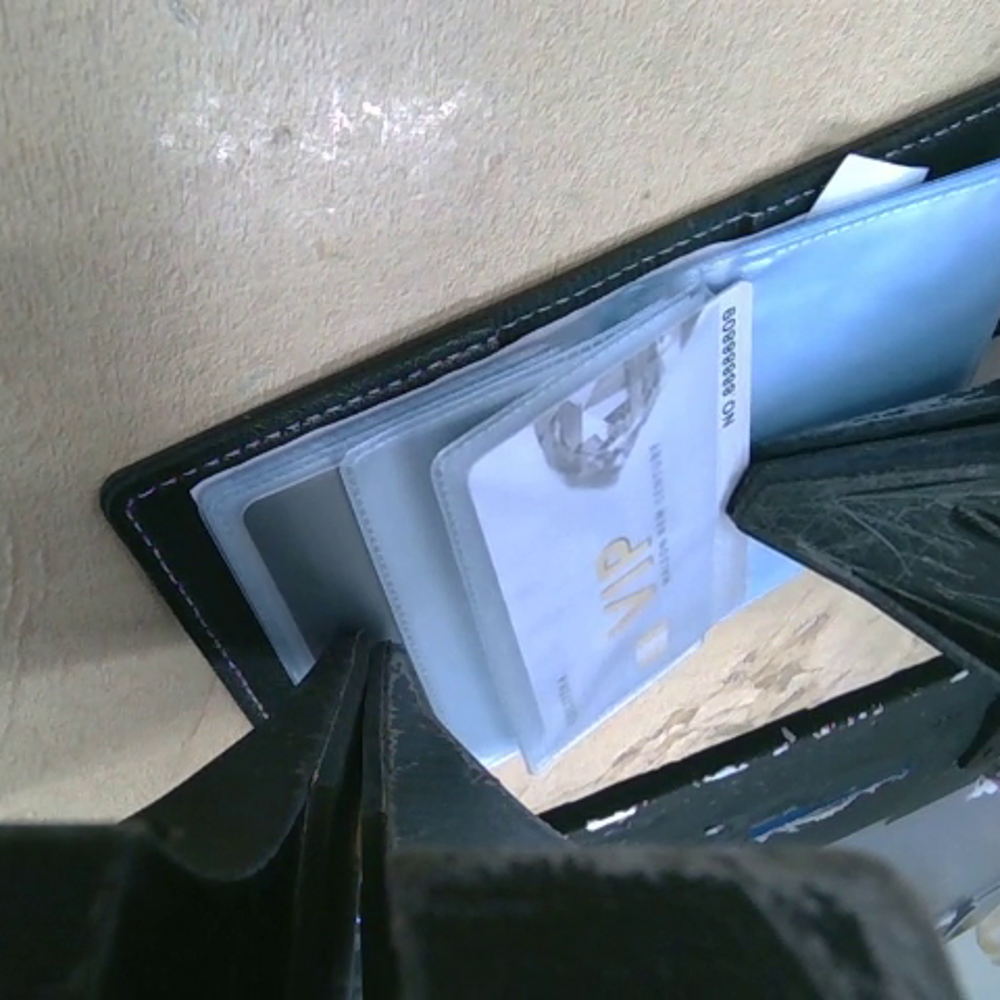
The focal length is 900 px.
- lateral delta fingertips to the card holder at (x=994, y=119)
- Estimate: 9.9 centimeters right.
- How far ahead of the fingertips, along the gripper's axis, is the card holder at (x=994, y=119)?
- Estimated 5.7 centimeters.
